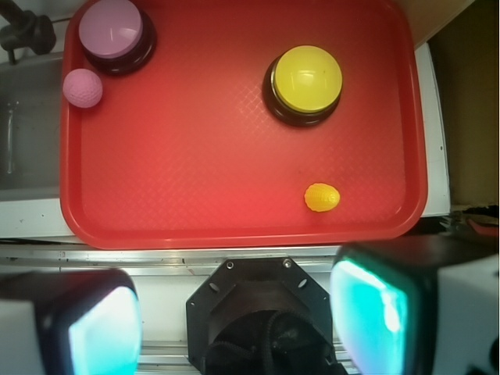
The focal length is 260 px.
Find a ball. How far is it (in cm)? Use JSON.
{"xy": [81, 87], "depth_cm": 26.0}
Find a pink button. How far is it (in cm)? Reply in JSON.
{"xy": [115, 30], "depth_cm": 26.3}
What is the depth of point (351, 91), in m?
0.299
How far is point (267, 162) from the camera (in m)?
0.295
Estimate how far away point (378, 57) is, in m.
0.301
